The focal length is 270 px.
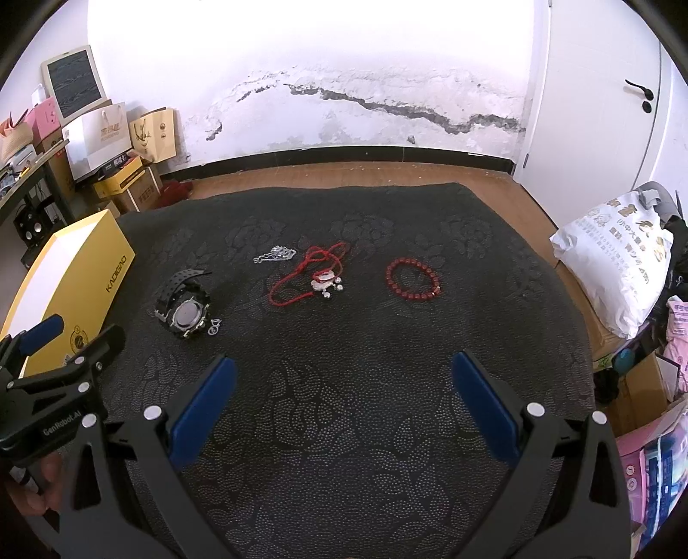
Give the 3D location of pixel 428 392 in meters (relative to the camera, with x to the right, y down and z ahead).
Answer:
(0.078, 0.104, 0.225)

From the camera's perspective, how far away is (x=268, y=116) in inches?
50.49

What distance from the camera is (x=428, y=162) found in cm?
151.2

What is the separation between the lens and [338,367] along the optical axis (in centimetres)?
24.7

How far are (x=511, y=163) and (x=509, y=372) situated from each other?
1820 millimetres

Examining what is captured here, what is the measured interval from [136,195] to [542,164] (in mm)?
2384

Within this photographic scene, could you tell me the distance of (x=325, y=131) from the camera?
138.1 centimetres

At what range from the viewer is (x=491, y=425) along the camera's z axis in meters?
0.072

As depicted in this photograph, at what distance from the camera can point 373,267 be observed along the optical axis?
1.088 ft

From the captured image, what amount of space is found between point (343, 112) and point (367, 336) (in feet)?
4.767

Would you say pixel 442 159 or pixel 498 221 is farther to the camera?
pixel 442 159

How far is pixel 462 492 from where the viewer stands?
15.5cm

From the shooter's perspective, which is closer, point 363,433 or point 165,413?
point 165,413

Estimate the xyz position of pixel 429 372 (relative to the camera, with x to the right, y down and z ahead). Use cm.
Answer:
(8.3, 8.8, 23.8)

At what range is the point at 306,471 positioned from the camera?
0.589 ft

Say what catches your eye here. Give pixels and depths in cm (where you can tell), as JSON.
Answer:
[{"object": "red bead bracelet", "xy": [413, 280]}, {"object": "black wristwatch", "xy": [183, 308], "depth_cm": 25.0}, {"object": "red cord necklace", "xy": [324, 282]}, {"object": "silver chain", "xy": [275, 254]}]

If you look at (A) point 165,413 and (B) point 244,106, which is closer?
(A) point 165,413

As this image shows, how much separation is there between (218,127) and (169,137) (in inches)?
12.88
